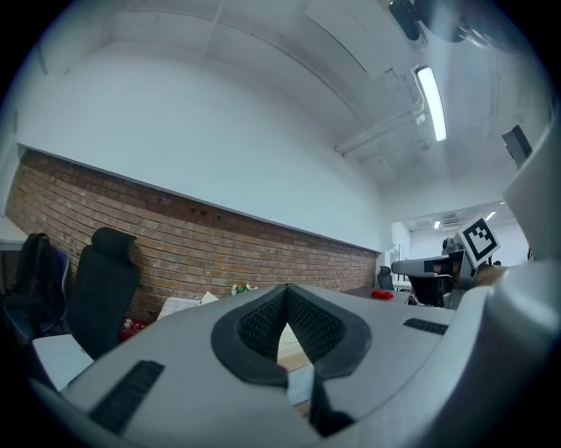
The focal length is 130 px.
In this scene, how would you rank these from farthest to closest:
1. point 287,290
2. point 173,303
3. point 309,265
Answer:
point 309,265
point 173,303
point 287,290

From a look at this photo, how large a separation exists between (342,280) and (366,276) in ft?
2.98

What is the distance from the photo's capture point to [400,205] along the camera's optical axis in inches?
90.42

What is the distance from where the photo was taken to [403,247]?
10.856 feet

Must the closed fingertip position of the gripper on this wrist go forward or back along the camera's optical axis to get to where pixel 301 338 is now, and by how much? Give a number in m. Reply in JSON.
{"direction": "back", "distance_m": 0.025}

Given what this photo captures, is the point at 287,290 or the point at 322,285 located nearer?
the point at 287,290

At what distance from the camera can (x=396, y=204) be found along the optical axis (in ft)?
7.78

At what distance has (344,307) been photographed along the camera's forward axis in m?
0.07

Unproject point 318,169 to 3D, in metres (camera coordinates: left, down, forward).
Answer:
(-0.425, -0.611, 1.447)

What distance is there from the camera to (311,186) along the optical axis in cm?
132.8

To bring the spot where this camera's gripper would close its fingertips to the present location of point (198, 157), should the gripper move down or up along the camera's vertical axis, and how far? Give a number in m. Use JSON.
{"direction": "up", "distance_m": 0.483}

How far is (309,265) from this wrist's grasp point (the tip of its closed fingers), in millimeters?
1340

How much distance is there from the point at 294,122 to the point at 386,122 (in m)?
1.12

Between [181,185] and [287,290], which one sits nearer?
[287,290]

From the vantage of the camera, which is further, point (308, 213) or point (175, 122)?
point (308, 213)

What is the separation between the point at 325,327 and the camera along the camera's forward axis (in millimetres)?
65

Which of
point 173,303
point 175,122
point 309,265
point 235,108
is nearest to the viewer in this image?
point 173,303

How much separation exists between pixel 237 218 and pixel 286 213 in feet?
1.28

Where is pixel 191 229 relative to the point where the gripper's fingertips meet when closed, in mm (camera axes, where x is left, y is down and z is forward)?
(624, 0, 693)

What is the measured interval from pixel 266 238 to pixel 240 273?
1.156 ft

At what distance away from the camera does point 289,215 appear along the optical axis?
1110 mm

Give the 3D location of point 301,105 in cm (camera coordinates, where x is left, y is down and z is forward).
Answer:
(-27.2, -165.6, 151.1)

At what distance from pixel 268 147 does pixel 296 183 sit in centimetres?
41.5

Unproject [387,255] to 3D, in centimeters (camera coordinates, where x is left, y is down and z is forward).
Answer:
(-228.1, 74.2, 239.5)

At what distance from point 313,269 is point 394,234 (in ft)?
8.15

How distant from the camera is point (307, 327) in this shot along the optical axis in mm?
80

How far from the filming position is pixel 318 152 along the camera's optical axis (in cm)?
151.7
